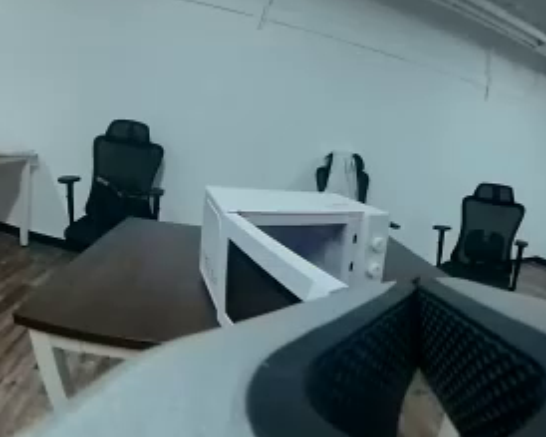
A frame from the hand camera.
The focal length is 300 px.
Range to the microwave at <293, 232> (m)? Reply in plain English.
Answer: Depth: 0.9 m.
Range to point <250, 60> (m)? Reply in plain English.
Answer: Depth: 2.3 m.
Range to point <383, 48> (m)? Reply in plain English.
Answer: Depth: 2.3 m.
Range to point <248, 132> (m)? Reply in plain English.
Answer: Depth: 2.5 m.
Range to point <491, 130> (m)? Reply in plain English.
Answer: Depth: 2.6 m.
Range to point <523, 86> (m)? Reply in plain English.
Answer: Depth: 2.5 m.
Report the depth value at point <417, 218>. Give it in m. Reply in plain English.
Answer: The camera is 2.7 m from point <417, 218>.
